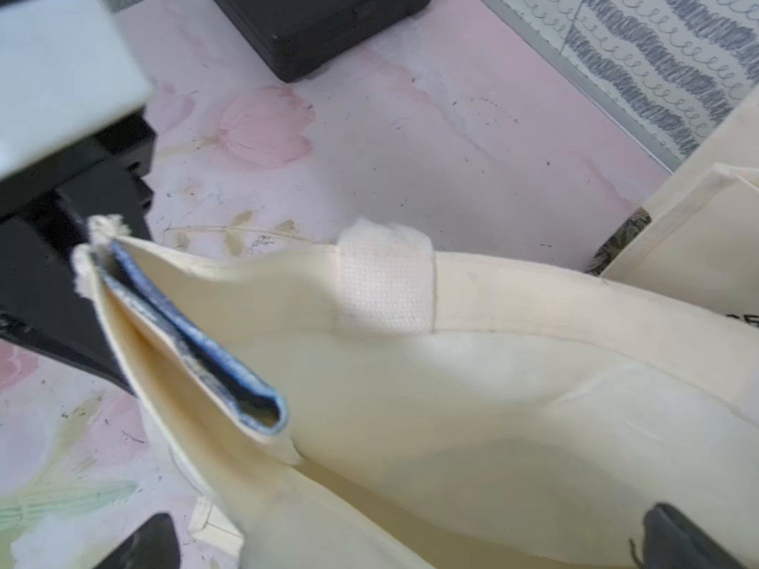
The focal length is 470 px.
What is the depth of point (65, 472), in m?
0.381
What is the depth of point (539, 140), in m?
0.541
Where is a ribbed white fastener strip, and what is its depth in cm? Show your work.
Location: (387, 285)
Endpoints: (339, 276), (434, 276)
Size in the image = 434 - 339 = 95 px
Real size ≈ 3.6 cm
Depth = focal length * real size / size in the image = 470 * 3.6 / 95 = 17.8 cm
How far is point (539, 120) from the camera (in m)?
0.552
